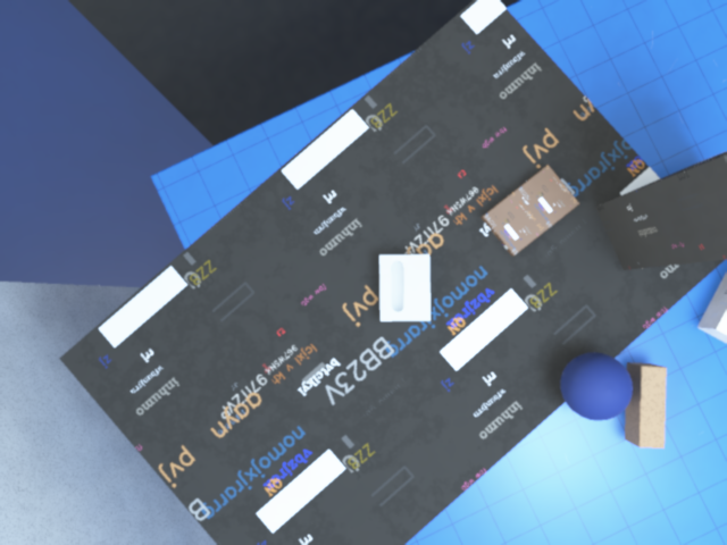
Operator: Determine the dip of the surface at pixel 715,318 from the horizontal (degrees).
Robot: 89°
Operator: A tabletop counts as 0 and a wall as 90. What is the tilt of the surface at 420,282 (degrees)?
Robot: 0°
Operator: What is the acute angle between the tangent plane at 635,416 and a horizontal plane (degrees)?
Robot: 88°
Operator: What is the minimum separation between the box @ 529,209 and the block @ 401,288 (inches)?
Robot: 3 inches
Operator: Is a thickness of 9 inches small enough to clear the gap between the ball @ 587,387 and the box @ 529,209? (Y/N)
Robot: N
